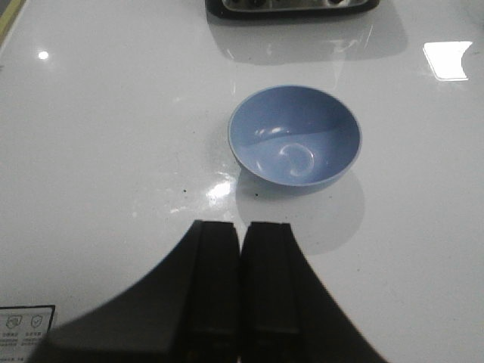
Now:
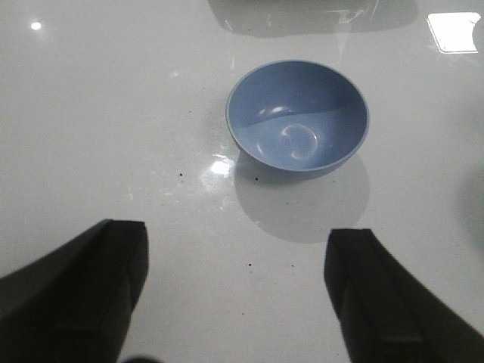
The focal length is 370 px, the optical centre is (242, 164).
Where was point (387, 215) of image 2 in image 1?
[381, 229]
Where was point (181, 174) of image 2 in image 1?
[184, 190]
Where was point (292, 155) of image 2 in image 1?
[290, 172]
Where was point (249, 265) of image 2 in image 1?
hidden
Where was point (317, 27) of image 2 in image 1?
[313, 55]
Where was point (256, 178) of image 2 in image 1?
[256, 194]
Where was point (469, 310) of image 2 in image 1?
[462, 320]
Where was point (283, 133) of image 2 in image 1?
[282, 152]
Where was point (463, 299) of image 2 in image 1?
[456, 310]
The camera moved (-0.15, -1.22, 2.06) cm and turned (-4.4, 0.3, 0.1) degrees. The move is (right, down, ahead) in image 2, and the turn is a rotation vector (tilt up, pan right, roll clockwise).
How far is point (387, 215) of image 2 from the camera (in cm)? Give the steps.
Same point in image 1: (381, 229)
Lens distortion: small
With the camera's turn undone = (381, 229) rotated by (4.4, -0.3, -0.1) degrees = (377, 200)
Disparity in y = 200 - 215 = -15 px
Pixels from centre = 200 - 164 = 36 px
Depth = (focal length · move down - pixels from centre · move ahead) / disparity = (370 · (-1.22) - 36 · 2.06) / (-15) = (-451.4 - 74.16) / (-15) = -525.56 / (-15) = 35.0 cm
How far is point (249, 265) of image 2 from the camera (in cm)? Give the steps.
Same point in image 1: hidden, so can't triangulate
Depth by eye ≈ 33.7 cm
